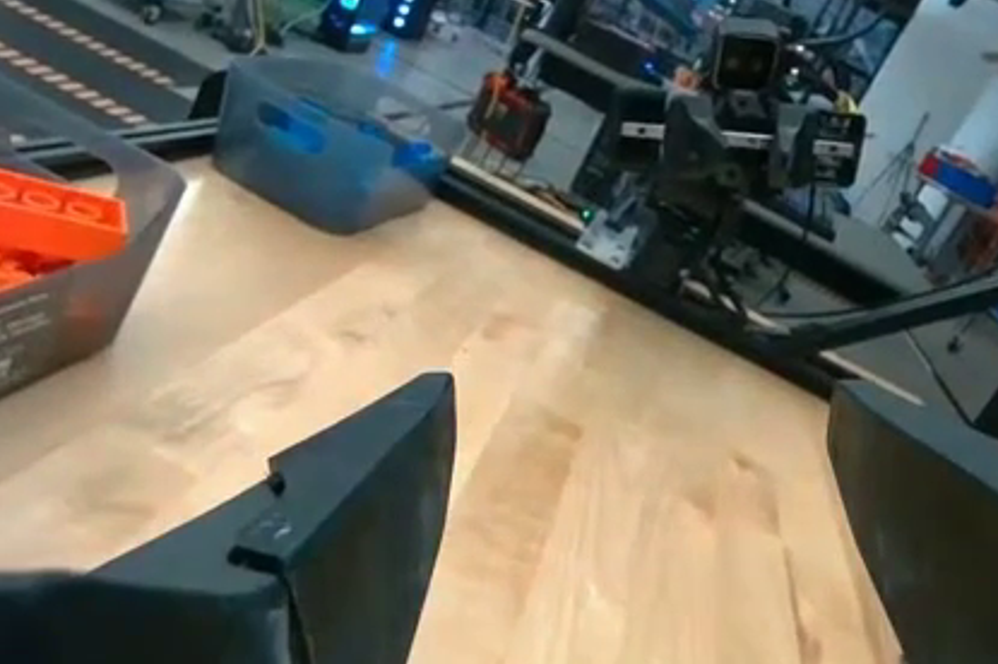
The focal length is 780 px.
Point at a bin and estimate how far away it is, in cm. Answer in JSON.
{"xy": [335, 145], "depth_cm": 56.8}
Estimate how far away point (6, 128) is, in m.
0.371
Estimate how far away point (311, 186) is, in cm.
58.1
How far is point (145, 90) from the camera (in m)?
3.013
